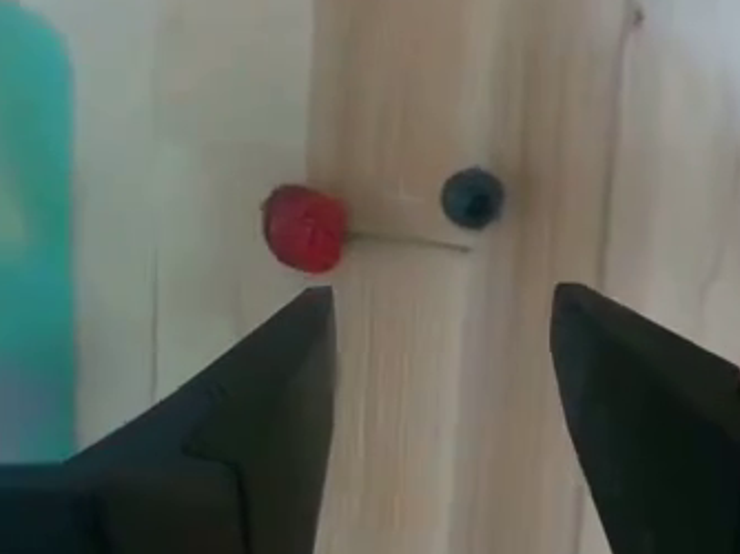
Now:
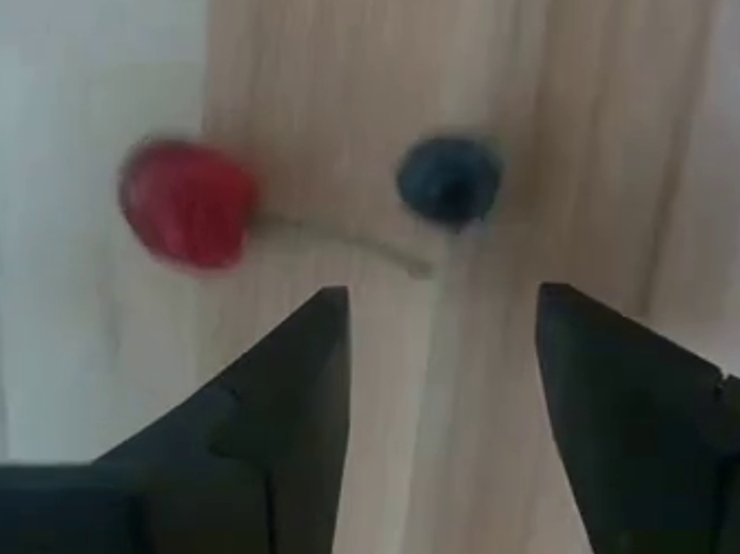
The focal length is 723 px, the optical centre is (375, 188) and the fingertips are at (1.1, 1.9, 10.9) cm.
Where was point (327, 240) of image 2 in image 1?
[392, 245]
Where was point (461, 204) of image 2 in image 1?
[481, 214]
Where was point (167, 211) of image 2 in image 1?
[293, 234]
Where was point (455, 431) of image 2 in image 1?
[486, 372]
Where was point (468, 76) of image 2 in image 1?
[478, 134]
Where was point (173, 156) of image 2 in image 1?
[293, 197]
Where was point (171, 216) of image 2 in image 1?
[296, 237]
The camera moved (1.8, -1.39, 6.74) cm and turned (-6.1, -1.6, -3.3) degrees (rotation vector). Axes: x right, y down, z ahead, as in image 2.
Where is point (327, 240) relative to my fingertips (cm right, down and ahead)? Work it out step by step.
Match in image 1: (392, 245)
Lens distortion: small
Corrected for the turn = (392, 245) rotated by (6.1, 1.6, 3.3) degrees = (411, 169)
Parallax in x = 411 - 327 = 84 px
Pixels from centre = 411 - 375 = 36 px
Depth = (focal length × move right - pixels from centre × move ahead) / parallax = (723 × 1.8 - 36 × 6.74) / 84 = (1301.4 - 242.64) / 84 = 1058.76 / 84 = 12.6 cm
Right of the camera = (x - centre x) × depth / focal length = (327 - 375) × 12.6 / 723 = -0.8 cm
Down from the camera = (y - centre y) × depth / focal length = (240 - 188) × 12.6 / 723 = 0.9 cm
Offset = (right, down, depth) - fingertips = (-0.8, 0.9, 12.6) - (1.1, 1.9, 10.9) = (-1.9, -1.0, 1.7) cm
Between the fingers? no
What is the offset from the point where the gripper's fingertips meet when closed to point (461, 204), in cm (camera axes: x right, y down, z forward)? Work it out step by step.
Match in image 1: (481, 214)
Lens distortion: small
Corrected for the turn = (481, 214) rotated by (6.1, 1.6, 3.3) degrees = (502, 144)
Parallax in y = 144 - 204 = -60 px
Pixels from centre = 144 - 188 = -44 px
Depth = (focal length × move down - pixels from centre × move ahead) / parallax = (723 × (-1.39) - (-44) × 6.74) / (-60) = (-1004.97 - (-296.56)) / (-60) = -708.41 / (-60) = 11.8 cm
Right of the camera = (x - centre x) × depth / focal length = (461 - 375) × 11.8 / 723 = 1.4 cm
Down from the camera = (y - centre y) × depth / focal length = (204 - 188) × 11.8 / 723 = 0.3 cm
Offset = (right, down, depth) - fingertips = (1.4, 0.3, 11.8) - (1.1, 1.9, 10.9) = (0.3, -1.6, 0.9) cm
Between the fingers? maybe
